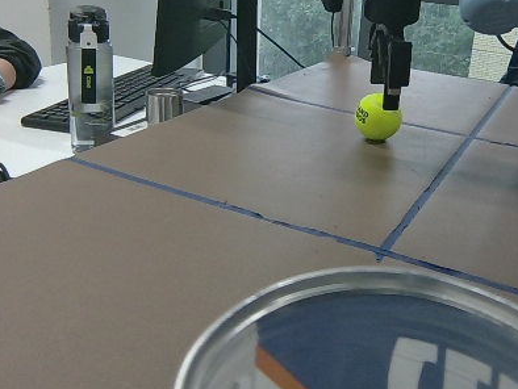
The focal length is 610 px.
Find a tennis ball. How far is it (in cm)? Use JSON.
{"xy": [377, 124], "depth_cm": 85.3}
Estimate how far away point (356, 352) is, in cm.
43.3
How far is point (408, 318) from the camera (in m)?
0.477
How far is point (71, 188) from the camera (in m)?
0.650
